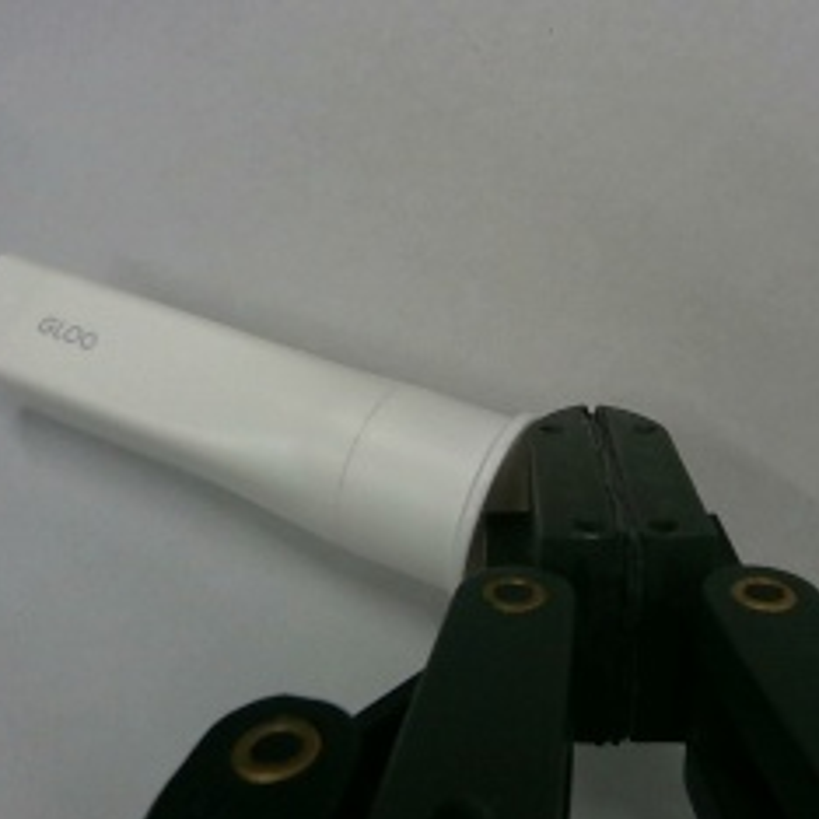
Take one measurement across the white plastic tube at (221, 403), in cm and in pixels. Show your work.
Physical span ~ 2.0 cm
Opposite edges: (195, 475), (246, 334)
Apparent span = sqrt((246 - 195)**2 + (475 - 334)**2) = 150 px
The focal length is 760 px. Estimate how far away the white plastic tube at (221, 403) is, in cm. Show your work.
Depth = focal length * physical span / apparent span = 760 * 2.0 / 150 = 10.1 cm
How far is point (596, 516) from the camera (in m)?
0.077
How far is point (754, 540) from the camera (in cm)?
10.9
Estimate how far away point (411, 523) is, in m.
0.091
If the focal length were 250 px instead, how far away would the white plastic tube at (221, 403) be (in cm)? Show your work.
Depth = focal length * physical span / apparent span = 250 * 2.0 / 150 = 3.3 cm
